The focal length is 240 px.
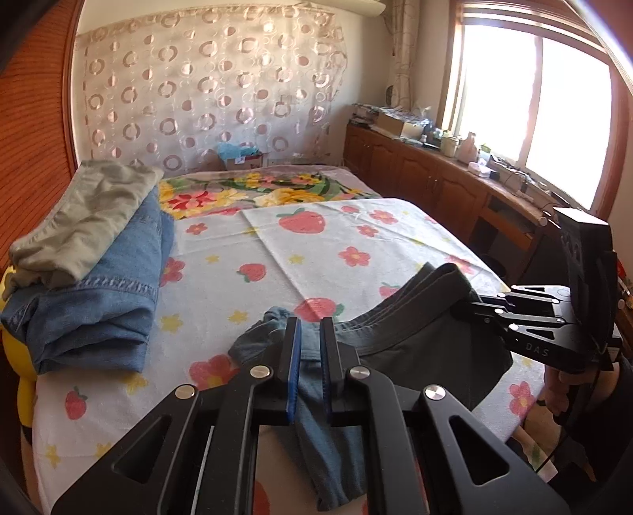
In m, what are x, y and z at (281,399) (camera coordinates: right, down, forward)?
(-0.009, 0.041, 0.069)

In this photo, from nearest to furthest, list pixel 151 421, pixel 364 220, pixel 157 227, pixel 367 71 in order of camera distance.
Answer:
pixel 151 421 < pixel 157 227 < pixel 364 220 < pixel 367 71

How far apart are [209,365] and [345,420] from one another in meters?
0.16

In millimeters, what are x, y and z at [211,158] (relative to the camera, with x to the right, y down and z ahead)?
(-791, -863, 1714)

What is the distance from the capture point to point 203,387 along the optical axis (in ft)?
0.56

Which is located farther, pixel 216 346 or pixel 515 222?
pixel 515 222

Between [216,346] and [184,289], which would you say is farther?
[184,289]

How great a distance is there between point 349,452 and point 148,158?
2.11 meters

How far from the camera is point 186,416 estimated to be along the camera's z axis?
0.177 ft

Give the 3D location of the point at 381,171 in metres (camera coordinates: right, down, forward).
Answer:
(0.558, -0.742, 1.756)

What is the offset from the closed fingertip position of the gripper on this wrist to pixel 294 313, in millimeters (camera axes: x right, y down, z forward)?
(-16, 13, 117)

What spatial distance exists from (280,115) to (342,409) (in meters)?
2.10

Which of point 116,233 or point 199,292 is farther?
point 199,292

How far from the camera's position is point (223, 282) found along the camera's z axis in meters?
0.27

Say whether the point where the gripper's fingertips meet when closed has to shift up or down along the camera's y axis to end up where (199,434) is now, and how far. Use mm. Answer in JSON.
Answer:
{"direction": "down", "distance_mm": 17}

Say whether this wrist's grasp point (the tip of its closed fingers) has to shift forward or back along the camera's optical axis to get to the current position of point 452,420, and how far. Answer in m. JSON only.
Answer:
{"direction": "back", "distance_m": 0.078}

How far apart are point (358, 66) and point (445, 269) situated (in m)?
2.27

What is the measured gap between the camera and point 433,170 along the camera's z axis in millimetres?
1328

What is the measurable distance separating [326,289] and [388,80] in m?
2.39

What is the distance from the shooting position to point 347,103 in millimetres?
1818

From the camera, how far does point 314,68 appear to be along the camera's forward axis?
4.981 feet

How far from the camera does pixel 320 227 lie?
0.38 meters

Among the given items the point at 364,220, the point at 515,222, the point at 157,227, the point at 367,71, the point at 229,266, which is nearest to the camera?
the point at 157,227

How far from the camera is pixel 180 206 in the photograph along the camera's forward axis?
944 millimetres

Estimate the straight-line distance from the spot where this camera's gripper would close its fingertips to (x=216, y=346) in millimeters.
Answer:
120

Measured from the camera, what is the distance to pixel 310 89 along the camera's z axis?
1.63 meters

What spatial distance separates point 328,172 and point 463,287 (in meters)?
1.37
